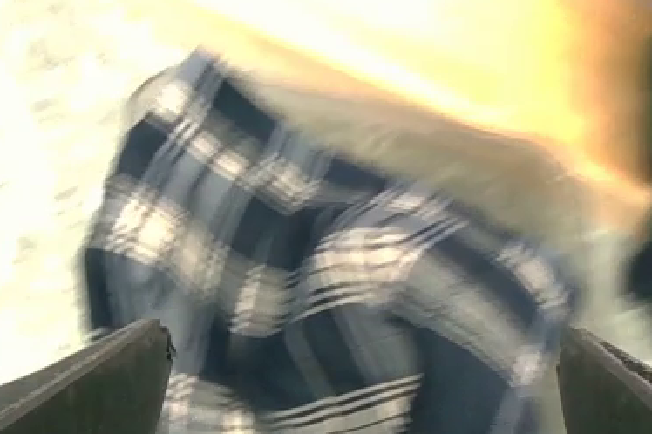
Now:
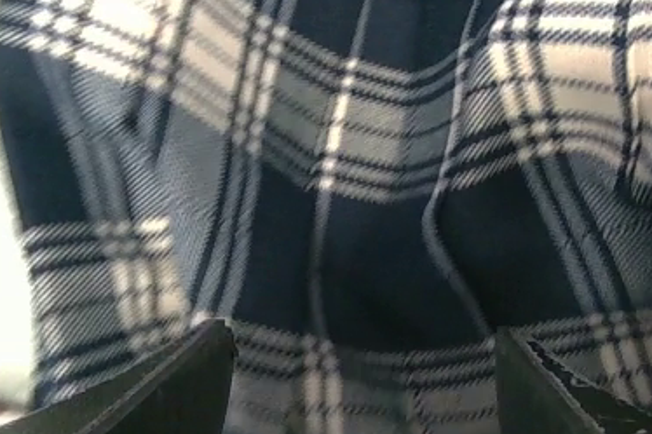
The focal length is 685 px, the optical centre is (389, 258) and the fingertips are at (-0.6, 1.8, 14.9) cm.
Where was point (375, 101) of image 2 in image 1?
[269, 285]
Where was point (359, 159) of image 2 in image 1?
[261, 313]
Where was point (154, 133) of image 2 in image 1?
[159, 290]
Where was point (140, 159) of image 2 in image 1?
[150, 303]
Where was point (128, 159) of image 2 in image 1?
[146, 302]
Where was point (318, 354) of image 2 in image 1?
[233, 415]
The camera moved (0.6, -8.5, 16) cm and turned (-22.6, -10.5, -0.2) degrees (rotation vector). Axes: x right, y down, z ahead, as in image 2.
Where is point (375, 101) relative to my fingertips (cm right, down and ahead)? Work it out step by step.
Same point in image 1: (269, 285)
Lens distortion: small
Corrected for the turn = (269, 285) rotated by (22.6, 10.5, 0.2) degrees = (394, 5)
Shift in y = 5 - 101 = -96 px
Pixels from centre = 5 - 258 = -253 px
Depth = (focal length × move down - pixels from centre × move ahead) / shift = (685 × (-8.5) - (-253) × 16) / (-96) = (-5822.5 - (-4048)) / (-96) = -1774.5 / (-96) = 18.5 cm
Right of the camera = (x - centre x) × depth / focal length = (375 - 389) × 18.5 / 685 = -0.4 cm
Down from the camera = (y - centre y) × depth / focal length = (101 - 258) × 18.5 / 685 = -4.2 cm
From the fingertips = (right, down, depth) - fingertips = (-0.4, -4.2, 18.5) - (-0.6, 1.8, 14.9) = (0.2, -6.0, 3.6) cm
Would closing now pinch that exact spot? no
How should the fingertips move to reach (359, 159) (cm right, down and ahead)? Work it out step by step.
Same point in image 1: (261, 313)
Lens distortion: small
Corrected for the turn = (261, 313) rotated by (22.6, 10.5, 0.2) degrees = (387, 36)
Shift in y = 36 - 159 = -123 px
Pixels from centre = 36 - 258 = -222 px
Depth = (focal length × move down - pixels from centre × move ahead) / shift = (685 × (-8.5) - (-222) × 16) / (-123) = (-5822.5 - (-3552)) / (-123) = -2270.5 / (-123) = 18.5 cm
Right of the camera = (x - centre x) × depth / focal length = (359 - 389) × 18.5 / 685 = -0.8 cm
Down from the camera = (y - centre y) × depth / focal length = (159 - 258) × 18.5 / 685 = -2.7 cm
From the fingertips = (right, down, depth) - fingertips = (-0.8, -2.7, 18.5) - (-0.6, 1.8, 14.9) = (-0.2, -4.5, 3.6) cm
Would closing now pinch that exact spot? no
